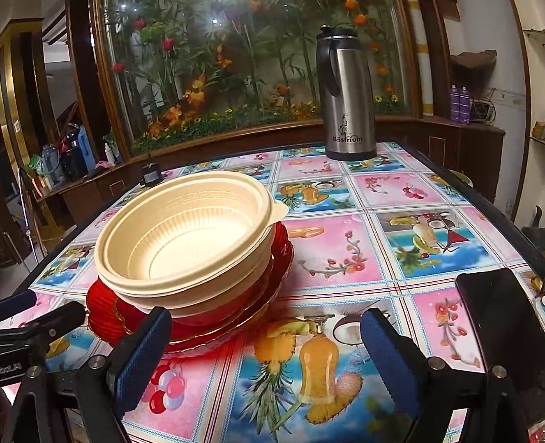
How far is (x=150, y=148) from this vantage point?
142.7 cm

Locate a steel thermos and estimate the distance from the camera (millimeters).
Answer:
(346, 98), 484 millimeters

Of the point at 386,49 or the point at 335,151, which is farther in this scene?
the point at 386,49

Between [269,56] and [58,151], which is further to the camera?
[58,151]

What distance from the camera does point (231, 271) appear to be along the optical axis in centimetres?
14.6

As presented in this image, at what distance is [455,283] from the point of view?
19.3 cm

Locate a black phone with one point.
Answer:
(508,337)

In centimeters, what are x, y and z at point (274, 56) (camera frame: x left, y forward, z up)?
(-1.9, 119.2, 91.9)

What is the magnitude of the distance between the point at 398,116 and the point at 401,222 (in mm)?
1227

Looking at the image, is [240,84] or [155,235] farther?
[240,84]

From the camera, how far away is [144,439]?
0.109m

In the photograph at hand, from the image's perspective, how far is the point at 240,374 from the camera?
160mm

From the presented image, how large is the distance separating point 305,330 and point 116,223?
0.623 feet

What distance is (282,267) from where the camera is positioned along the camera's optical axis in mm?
197

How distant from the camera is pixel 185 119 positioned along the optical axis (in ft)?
4.412

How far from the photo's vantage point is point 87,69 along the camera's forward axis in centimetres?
116.3

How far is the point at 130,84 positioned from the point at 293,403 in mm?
1780

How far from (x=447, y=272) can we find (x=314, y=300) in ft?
0.467

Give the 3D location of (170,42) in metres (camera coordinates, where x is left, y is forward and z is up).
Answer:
(0.584, 1.126, 1.070)

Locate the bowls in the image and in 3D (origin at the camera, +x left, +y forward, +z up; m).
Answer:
(188, 242), at (0.080, 0.230, -0.020)
